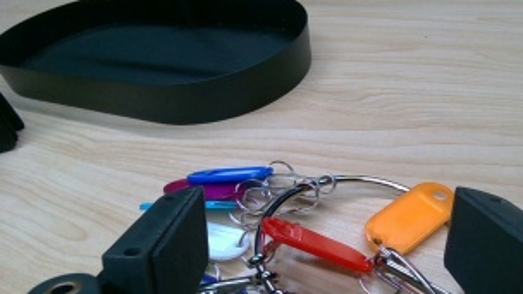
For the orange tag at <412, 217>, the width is 2.1 centimetres.
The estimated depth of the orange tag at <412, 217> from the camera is 16.0 centimetres.
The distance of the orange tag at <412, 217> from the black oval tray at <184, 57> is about 25.2 centimetres.
